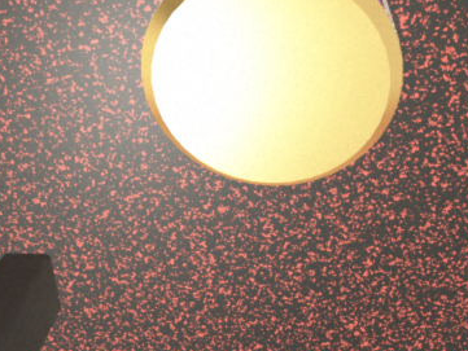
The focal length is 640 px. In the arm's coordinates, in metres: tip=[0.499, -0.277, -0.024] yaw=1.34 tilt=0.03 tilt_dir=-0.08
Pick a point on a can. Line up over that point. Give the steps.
Can: pixel (275, 42)
Spot straight below the gripper: (305, 88)
Error right in the picture ~ -0.008 m
Error up in the picture ~ 0.013 m
Picture right, in the arm's axes = (cos(yaw), sin(yaw)) = (cos(1.34), sin(1.34)) = (0.229, 0.973)
Picture up, in the arm's axes = (-sin(yaw), cos(yaw)) = (-0.973, 0.229)
Move = error right * picture right + error up * picture up = -0.008 * (0.229, 0.973) + 0.013 * (-0.973, 0.229) = (-0.014, -0.005) m
Goal = tip + move = (0.499, -0.277) + (-0.014, -0.005) = (0.485, -0.282) m
Distance to move = sqrt((-0.014)**2 + (-0.005)**2) = 0.015 m
Lined up before the move (within 0.02 m)? 0.015 < 0.02, so yes
